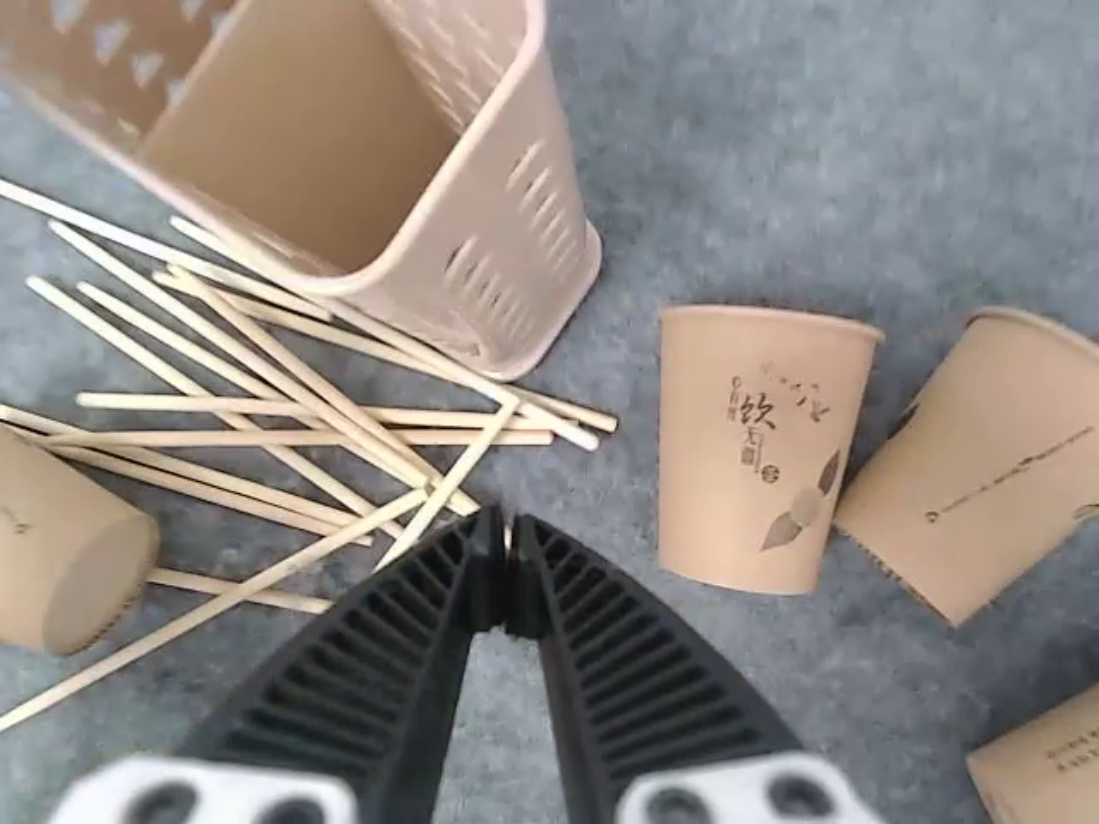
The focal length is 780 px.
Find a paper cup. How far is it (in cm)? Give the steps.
Location: (761, 385)
Opposite edges: (737, 587), (774, 311)
Span in pixels = √((774 − 737)² + (587 − 311)²) = 278 px
Real span ≈ 8.6 cm
Distance from the camera = focal length × real span ÷ span in pixels = 780 × 8.6 ÷ 278 = 24.1 cm
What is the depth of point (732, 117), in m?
0.31
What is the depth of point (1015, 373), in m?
0.23
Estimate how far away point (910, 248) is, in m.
0.30
